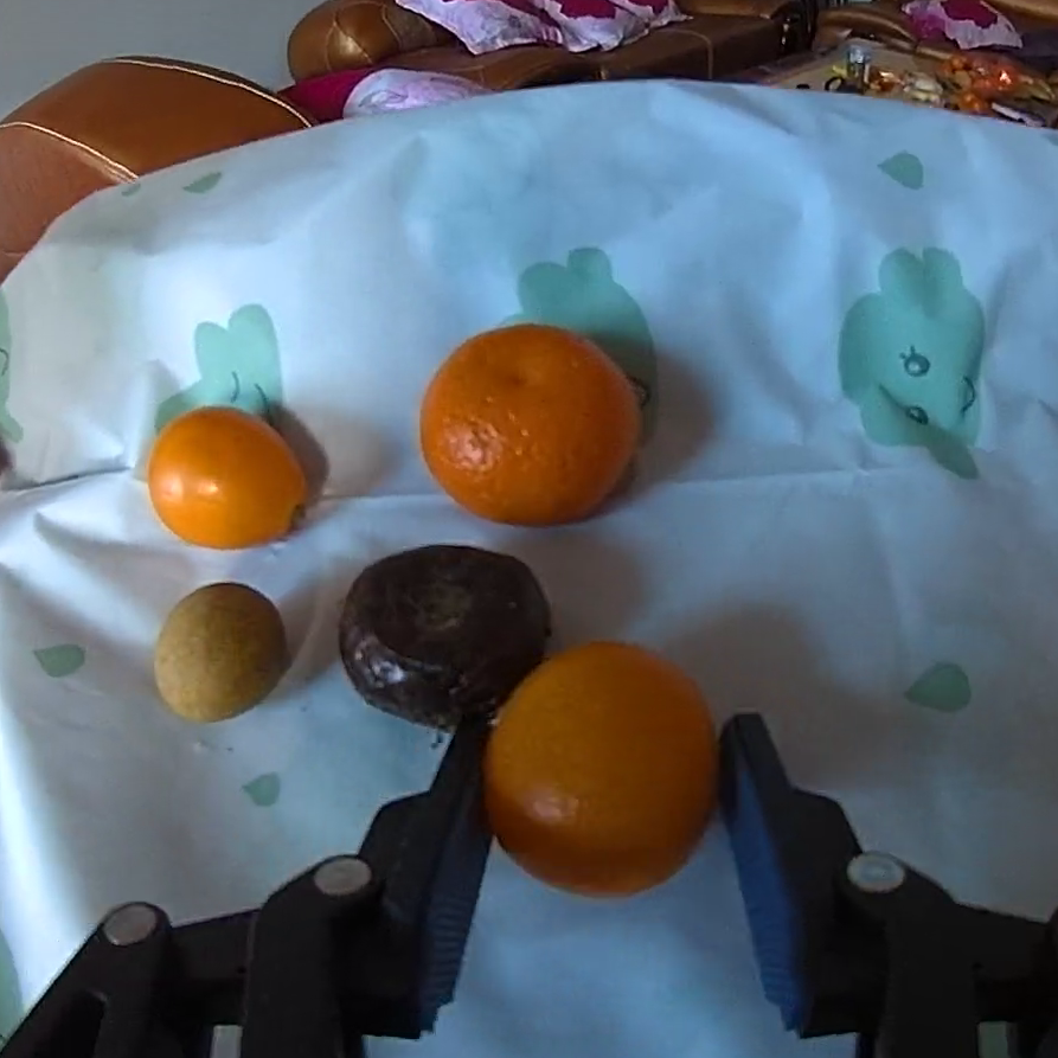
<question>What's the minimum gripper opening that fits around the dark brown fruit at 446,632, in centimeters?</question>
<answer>3.8 cm</answer>
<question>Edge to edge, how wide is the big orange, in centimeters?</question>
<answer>4.8 cm</answer>
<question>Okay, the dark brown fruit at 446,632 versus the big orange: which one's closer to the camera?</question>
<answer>the dark brown fruit</answer>
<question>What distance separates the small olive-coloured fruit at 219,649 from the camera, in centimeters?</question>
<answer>12.4 cm</answer>
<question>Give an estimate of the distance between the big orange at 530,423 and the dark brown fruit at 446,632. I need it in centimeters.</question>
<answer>4.7 cm</answer>
